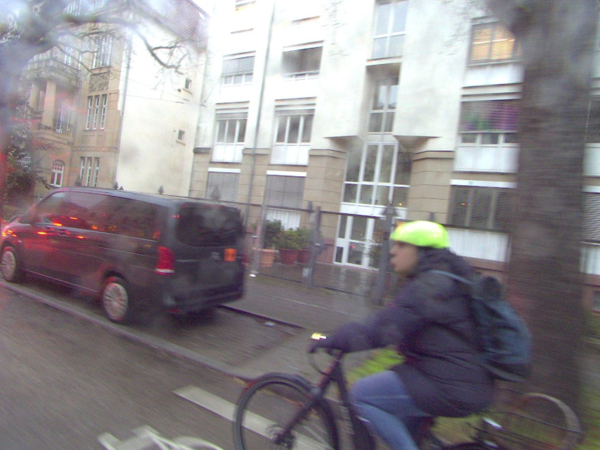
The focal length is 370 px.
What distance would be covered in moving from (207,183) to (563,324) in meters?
18.1

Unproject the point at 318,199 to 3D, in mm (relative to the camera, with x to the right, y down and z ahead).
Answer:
(826, -1052, 16081)

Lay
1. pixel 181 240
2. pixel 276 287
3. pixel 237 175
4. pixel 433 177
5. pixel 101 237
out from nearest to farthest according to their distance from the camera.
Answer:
pixel 181 240, pixel 101 237, pixel 276 287, pixel 433 177, pixel 237 175

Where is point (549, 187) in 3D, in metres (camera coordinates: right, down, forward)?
(2.19, -0.32, 3.24)

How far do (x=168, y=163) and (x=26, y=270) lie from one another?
22.1 m

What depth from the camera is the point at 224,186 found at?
18907mm

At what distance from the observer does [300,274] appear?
11651mm

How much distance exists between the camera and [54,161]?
25.1 m

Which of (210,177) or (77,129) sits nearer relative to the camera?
(210,177)

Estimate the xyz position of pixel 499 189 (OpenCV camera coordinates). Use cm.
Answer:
(690, -118, 1275)

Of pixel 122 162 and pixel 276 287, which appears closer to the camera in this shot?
pixel 276 287

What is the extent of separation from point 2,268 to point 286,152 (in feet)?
39.8

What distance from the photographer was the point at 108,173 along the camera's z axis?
23.8 metres

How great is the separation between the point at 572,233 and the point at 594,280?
539 mm

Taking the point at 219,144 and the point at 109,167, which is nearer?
the point at 219,144

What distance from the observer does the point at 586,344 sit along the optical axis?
125 inches

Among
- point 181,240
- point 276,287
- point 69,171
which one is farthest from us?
point 69,171

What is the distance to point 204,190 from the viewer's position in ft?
63.9

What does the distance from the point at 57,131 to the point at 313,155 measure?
2200 centimetres

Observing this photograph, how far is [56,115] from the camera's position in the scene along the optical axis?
27.7 meters

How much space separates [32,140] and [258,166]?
58.1ft

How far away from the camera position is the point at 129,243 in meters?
5.13

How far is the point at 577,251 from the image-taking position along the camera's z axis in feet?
10.3
